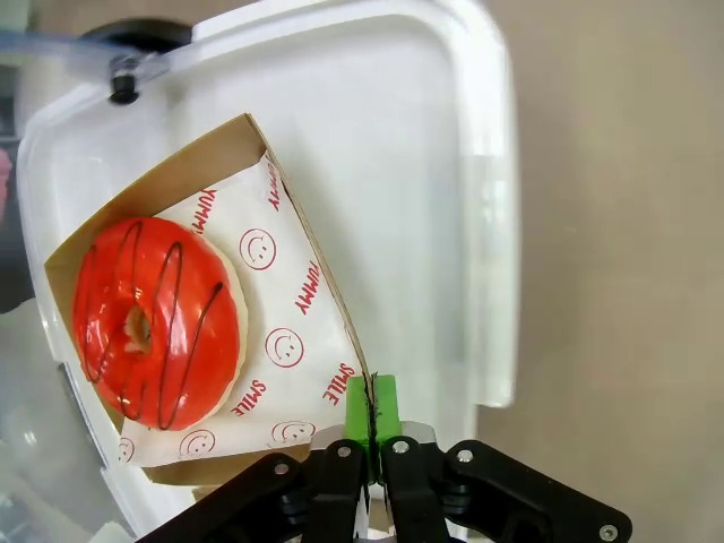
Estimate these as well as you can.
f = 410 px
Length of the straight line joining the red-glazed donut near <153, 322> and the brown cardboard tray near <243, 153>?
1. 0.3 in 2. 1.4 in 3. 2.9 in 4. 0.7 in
3

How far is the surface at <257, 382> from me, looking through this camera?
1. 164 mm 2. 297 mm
1

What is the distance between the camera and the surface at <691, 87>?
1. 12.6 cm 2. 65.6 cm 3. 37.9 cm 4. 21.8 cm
1

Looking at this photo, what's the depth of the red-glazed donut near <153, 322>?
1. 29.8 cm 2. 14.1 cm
2

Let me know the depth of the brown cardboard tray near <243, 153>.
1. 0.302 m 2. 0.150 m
2

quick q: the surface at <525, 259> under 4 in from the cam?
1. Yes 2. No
2

